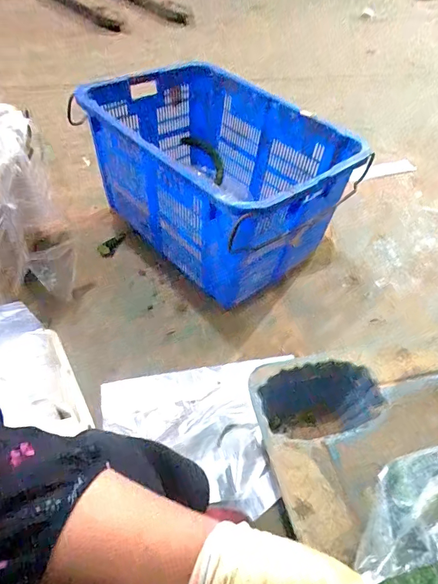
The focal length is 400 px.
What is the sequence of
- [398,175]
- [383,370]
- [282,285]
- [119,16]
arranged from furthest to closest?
[119,16] > [398,175] > [282,285] > [383,370]

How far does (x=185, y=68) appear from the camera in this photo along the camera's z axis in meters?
1.161

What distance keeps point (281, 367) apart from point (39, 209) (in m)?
0.662

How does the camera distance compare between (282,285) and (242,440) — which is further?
(282,285)

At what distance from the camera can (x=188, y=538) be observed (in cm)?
26.2

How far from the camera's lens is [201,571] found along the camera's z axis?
0.246 meters

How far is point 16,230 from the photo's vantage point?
877 mm

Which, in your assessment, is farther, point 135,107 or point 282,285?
point 135,107

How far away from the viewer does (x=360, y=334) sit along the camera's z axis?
103.9 cm

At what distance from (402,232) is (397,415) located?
0.863m

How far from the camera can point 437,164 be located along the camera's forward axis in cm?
176.4

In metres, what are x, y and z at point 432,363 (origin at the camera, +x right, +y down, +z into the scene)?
(0.442, 0.148, 0.821)

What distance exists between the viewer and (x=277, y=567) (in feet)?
0.776

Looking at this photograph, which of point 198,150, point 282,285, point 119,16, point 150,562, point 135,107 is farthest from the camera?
point 119,16

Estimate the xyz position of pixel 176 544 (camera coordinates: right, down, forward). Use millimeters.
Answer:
(-28, 164, 257)

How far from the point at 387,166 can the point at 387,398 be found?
47.15 inches

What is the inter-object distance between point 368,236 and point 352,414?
28.59 inches

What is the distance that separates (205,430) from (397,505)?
41.4cm

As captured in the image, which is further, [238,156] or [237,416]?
[238,156]

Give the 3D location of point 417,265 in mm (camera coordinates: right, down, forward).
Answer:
(640, -86, 1273)

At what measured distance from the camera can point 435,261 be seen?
4.262ft

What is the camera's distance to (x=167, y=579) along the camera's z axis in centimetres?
25.1

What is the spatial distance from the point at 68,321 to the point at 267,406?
52.5cm
